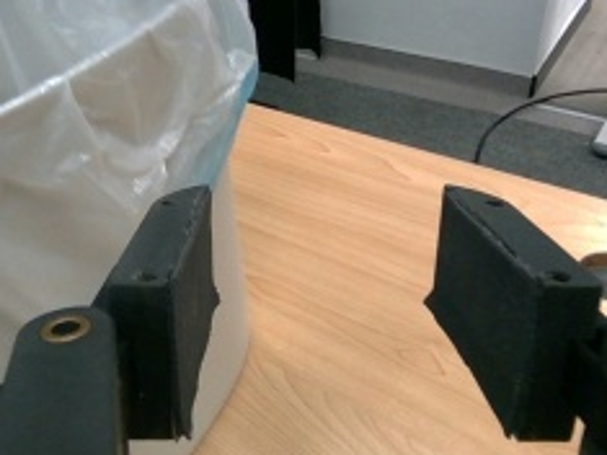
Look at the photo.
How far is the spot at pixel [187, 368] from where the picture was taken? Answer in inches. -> 3.1
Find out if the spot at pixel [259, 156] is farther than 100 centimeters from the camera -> no
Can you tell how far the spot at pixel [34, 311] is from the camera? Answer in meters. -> 0.180
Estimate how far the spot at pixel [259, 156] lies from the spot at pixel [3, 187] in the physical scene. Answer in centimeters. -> 40.1
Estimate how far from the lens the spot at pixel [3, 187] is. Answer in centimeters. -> 15.2
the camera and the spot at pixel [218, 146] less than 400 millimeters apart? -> yes
